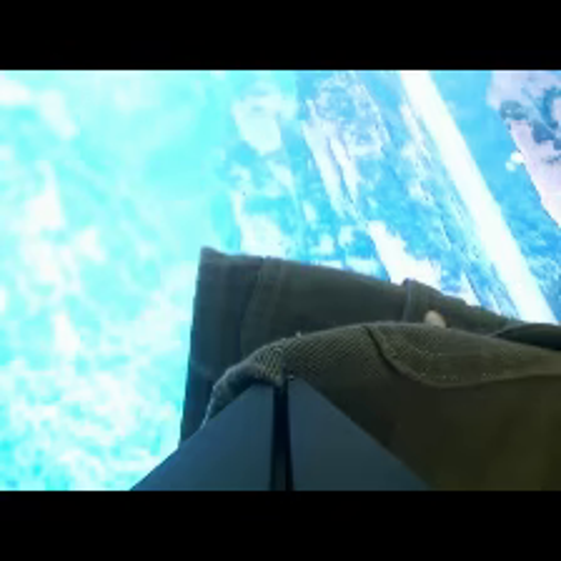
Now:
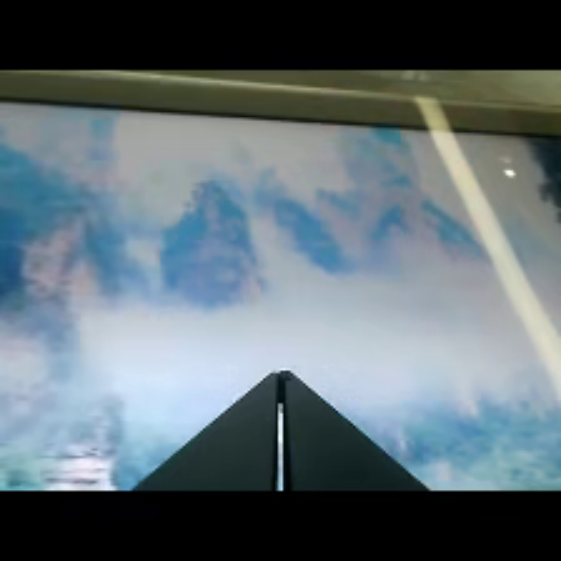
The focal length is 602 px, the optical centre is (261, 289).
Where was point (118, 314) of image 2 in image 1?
out of view
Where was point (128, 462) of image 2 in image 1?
out of view
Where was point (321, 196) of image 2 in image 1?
out of view
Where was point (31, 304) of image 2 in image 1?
out of view
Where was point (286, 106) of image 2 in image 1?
out of view
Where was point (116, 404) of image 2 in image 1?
out of view
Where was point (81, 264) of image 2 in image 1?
out of view
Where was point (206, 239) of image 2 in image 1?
out of view
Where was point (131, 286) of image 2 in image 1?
out of view
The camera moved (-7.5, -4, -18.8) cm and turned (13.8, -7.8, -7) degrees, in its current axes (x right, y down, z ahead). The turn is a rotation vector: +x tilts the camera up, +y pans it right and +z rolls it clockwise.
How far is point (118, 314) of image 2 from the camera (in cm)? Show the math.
Same point in image 1: out of view, so can't triangulate
Depth by eye ≈ 63.0 cm
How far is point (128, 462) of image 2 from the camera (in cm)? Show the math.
Same point in image 1: out of view, so can't triangulate
Depth by eye ≈ 54.1 cm
